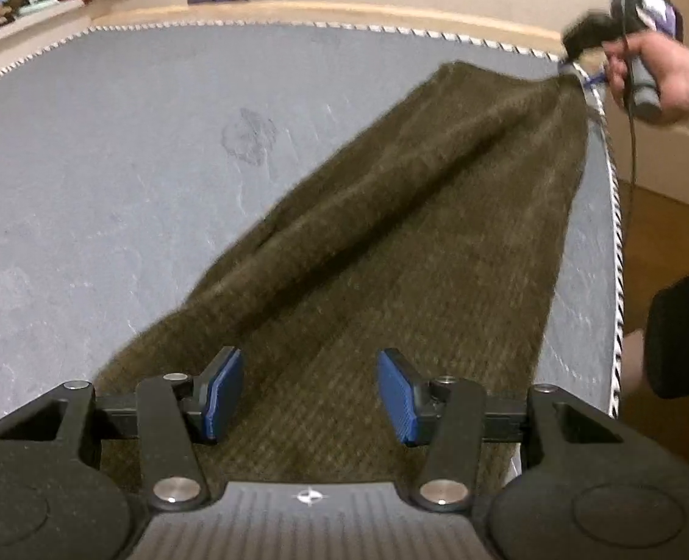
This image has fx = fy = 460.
> Kindly provide the distance between the spot at pixel (661,69) and the spot at pixel (658,226). I need it in cm.
104.8
> Is the spot at pixel (421,102) less than 100cm out from the lens? (yes/no)
yes
> What's the camera depth reading for the spot at pixel (681,232) in cm?
116.4
> which is deeper the spot at pixel (658,226) or the spot at pixel (489,133)
spot at pixel (658,226)
> distance from camera to the spot at pixel (514,523) in cm?
5.5
